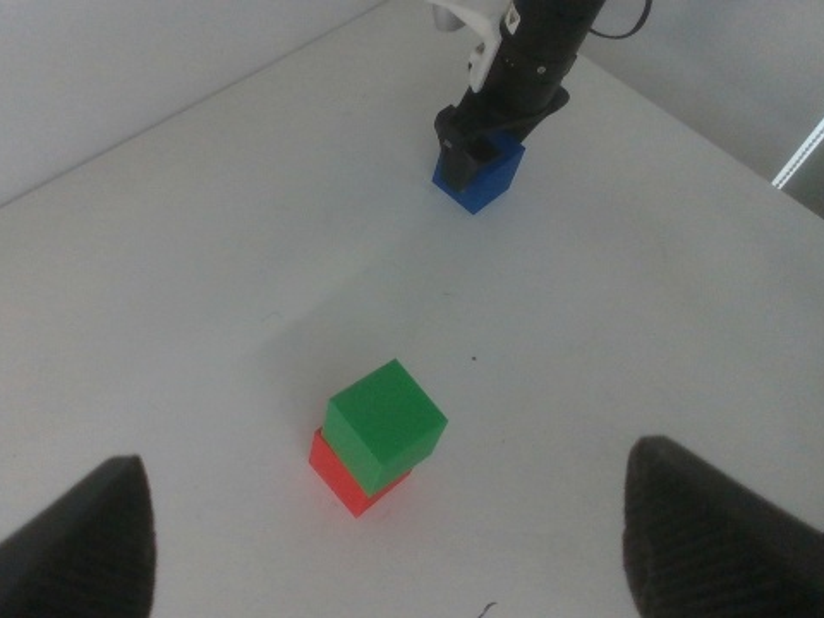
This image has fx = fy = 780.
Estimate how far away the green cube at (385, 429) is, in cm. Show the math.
Actual size ~ 6.0 cm
Edges: (352, 385), (413, 466)
Size in pixels = sqrt((413 - 352)**2 + (466 - 385)**2) = 101 px
Depth = focal length * actual size / size in pixels = 780 * 6.0 / 101 = 46.3 cm
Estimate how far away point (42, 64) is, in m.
0.565
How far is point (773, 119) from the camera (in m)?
0.833
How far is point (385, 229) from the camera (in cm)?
68.1
